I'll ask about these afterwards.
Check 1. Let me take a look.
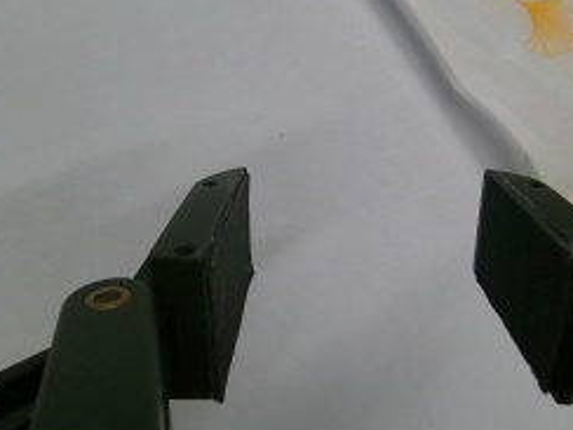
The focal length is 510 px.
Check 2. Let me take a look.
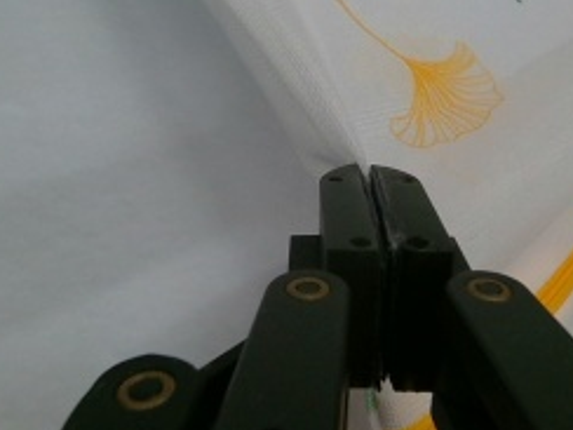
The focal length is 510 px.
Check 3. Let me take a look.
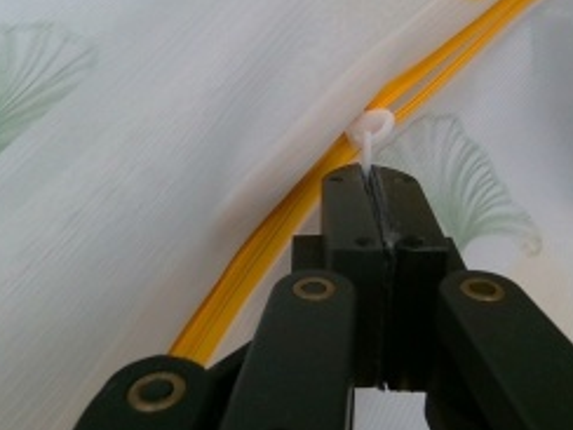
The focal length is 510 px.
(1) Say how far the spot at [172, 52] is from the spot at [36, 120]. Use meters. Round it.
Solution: 0.04
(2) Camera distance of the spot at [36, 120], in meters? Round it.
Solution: 0.12
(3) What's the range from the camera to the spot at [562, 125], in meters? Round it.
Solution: 0.17
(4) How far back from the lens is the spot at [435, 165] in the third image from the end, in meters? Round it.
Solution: 0.18
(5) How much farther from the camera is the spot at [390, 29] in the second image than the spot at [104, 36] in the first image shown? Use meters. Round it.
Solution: 0.03
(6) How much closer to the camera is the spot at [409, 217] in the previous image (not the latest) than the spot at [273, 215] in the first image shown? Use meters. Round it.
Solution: 0.06
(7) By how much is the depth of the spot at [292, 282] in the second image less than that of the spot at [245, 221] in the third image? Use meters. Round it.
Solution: 0.03
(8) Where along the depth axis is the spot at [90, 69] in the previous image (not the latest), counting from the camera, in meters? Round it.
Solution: 0.15
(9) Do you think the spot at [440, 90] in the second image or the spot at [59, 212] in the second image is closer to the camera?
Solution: spot at [59, 212] in the second image
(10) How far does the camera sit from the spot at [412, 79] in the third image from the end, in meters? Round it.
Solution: 0.19
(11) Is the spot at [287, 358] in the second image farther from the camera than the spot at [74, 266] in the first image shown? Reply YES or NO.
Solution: NO.
